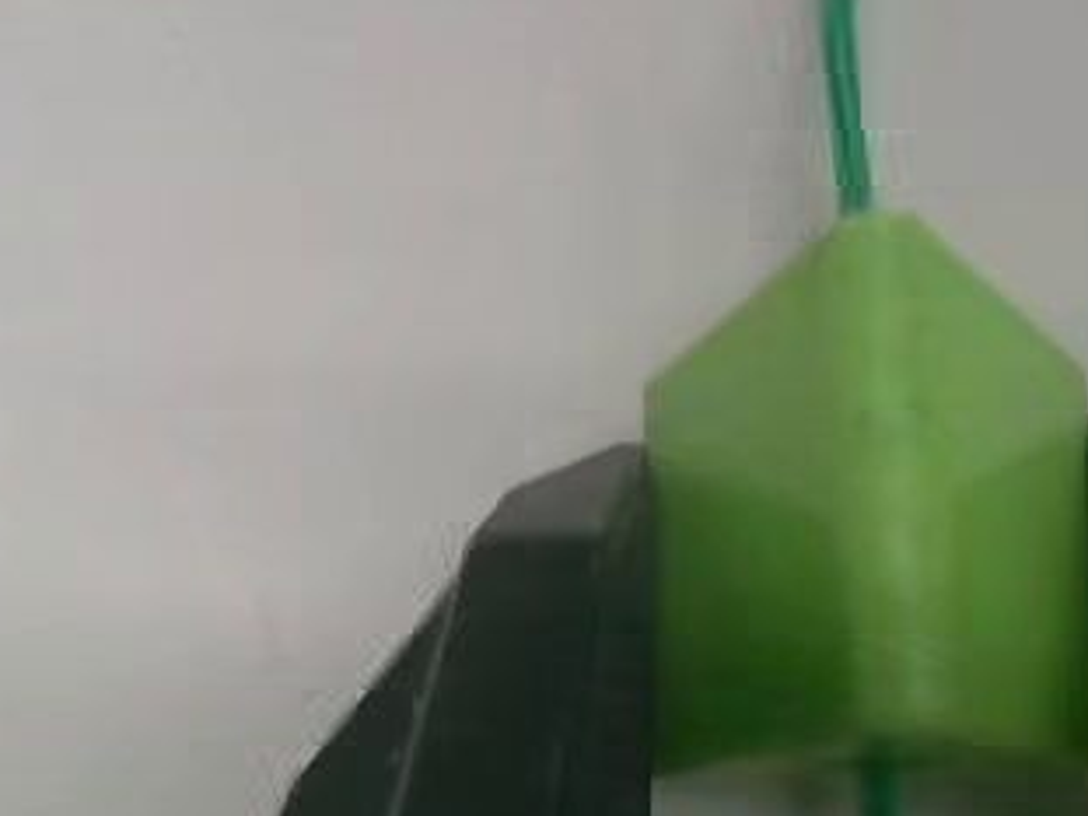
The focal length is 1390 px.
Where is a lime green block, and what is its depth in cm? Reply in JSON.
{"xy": [869, 439], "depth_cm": 8.1}
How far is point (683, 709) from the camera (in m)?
0.085
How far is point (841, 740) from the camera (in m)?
0.075
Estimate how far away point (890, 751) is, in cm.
7.7
